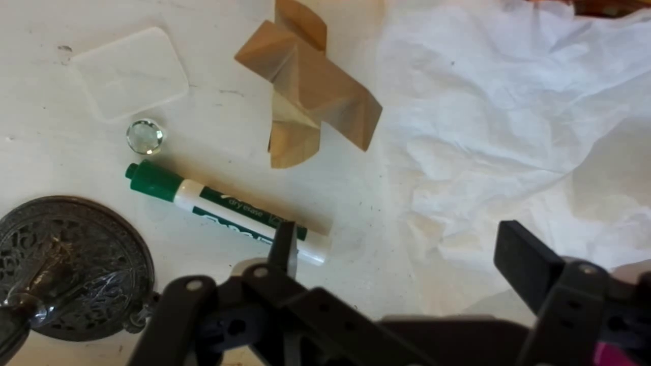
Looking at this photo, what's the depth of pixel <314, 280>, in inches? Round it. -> 9 inches or so.
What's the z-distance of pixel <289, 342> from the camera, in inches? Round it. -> I'd estimate 4 inches.
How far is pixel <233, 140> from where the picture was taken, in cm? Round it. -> It's about 21 centimetres away.
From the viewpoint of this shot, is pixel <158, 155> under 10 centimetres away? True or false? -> false
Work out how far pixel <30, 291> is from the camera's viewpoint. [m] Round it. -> I'd estimate 0.19 metres.
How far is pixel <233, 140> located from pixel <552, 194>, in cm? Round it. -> 19 centimetres
